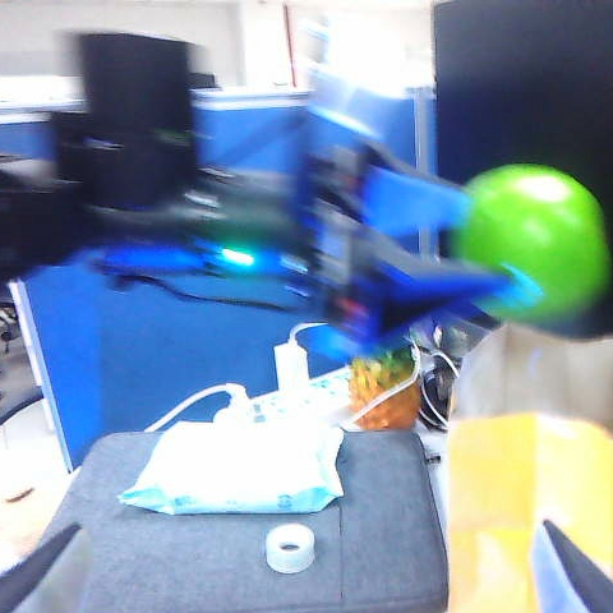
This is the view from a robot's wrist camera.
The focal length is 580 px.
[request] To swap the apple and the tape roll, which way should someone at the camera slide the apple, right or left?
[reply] Left.
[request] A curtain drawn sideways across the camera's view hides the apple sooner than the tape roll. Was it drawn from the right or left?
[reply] Right.
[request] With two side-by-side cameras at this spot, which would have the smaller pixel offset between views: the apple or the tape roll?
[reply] The tape roll.
